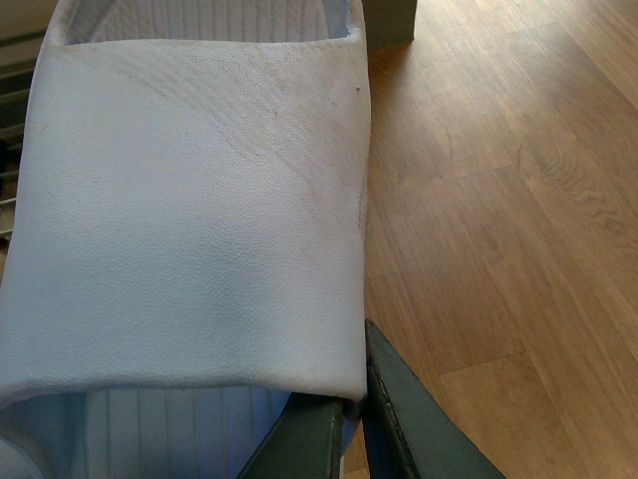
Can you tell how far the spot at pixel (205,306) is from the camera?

The z-distance from the camera to the spot at pixel (205,306) is 0.068 m.

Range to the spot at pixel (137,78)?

Seen from the camera, the spot at pixel (137,78) lies at a depth of 0.084 m.

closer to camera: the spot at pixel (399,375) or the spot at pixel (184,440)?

Of the spot at pixel (184,440) and the spot at pixel (399,375), the one nearer the lens is the spot at pixel (399,375).

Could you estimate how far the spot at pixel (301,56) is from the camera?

The distance between the lens and the spot at pixel (301,56) is 0.087 m.

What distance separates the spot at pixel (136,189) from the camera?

The distance from the camera to the spot at pixel (136,189) is 0.075 m.

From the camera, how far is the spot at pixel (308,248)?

The camera sees the spot at pixel (308,248) at a depth of 0.075 m.

